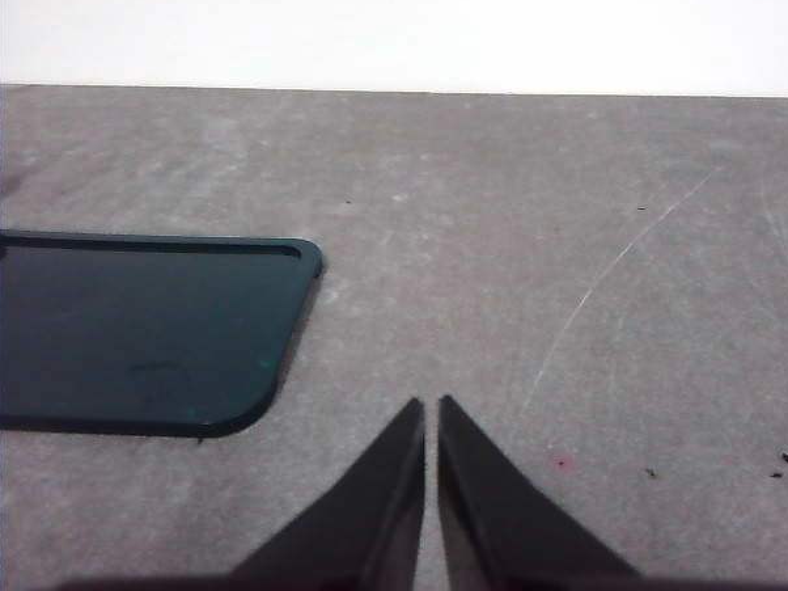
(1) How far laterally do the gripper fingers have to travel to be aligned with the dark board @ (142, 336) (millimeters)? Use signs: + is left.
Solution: 153
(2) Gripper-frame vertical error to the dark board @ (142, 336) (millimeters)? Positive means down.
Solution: 73
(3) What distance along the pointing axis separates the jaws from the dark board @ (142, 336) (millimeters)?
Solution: 180
